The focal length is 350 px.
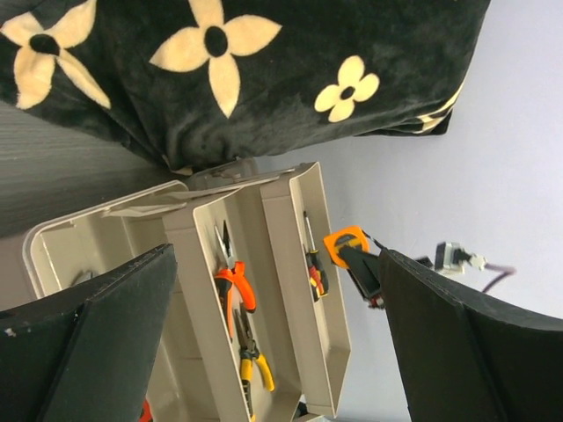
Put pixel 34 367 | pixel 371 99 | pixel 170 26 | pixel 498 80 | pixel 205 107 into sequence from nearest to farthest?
pixel 34 367, pixel 170 26, pixel 205 107, pixel 371 99, pixel 498 80

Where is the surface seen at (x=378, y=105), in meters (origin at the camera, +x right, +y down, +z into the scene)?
(0.161, -0.178, 0.573)

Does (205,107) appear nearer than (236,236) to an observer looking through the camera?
Yes

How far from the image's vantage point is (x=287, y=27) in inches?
17.42

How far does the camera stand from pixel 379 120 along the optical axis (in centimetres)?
61.2

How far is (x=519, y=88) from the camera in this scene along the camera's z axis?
0.68m

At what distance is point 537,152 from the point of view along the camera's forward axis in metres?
0.70

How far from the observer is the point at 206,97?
455 millimetres

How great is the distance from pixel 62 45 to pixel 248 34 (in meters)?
0.22

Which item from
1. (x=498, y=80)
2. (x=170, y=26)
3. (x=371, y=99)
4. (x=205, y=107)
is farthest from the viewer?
(x=498, y=80)

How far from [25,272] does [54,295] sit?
0.21 m

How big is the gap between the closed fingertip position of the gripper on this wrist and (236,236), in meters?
0.36

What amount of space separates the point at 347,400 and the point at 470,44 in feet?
3.04

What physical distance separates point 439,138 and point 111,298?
779mm

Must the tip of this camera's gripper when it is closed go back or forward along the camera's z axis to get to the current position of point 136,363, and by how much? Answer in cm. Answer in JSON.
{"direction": "back", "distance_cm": 4.1}

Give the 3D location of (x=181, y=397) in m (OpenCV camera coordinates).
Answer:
(-0.159, 0.294, 0.542)

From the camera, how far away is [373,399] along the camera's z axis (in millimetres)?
958

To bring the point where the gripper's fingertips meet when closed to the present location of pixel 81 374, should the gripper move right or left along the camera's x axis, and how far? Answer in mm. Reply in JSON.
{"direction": "left", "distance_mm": 44}

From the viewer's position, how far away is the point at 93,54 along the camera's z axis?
0.42 metres

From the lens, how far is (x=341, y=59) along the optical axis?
0.48 meters

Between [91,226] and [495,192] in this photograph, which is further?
[495,192]

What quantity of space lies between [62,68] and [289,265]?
365 millimetres

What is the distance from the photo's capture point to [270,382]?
1.769 ft

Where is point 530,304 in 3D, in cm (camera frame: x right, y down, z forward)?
(56.7, 20.9, 77.6)

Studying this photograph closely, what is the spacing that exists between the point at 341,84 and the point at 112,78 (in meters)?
0.32

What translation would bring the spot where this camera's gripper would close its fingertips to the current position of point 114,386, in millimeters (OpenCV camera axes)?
(-44, 31, -55)

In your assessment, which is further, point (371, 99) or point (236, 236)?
point (371, 99)
